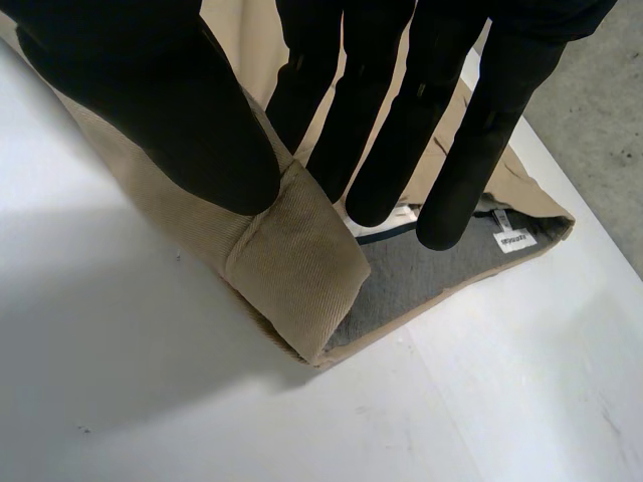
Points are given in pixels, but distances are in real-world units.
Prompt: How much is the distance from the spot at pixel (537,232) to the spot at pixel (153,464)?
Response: 33.6 cm

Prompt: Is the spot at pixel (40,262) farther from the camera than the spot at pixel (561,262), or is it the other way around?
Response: the spot at pixel (561,262)

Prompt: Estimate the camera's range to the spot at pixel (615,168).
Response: 56.6 cm

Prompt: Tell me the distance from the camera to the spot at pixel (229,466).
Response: 12.0 cm

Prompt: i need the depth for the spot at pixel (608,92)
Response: 56.3 cm

